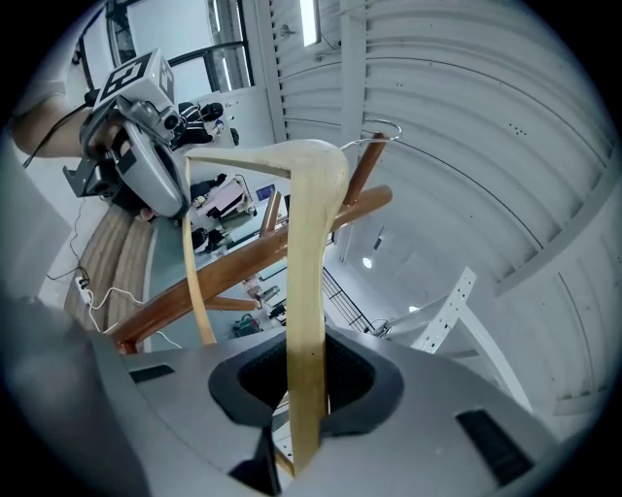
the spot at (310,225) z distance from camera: 10 centimetres
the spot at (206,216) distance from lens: 234 centimetres
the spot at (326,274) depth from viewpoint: 546 centimetres
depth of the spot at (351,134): 130 centimetres
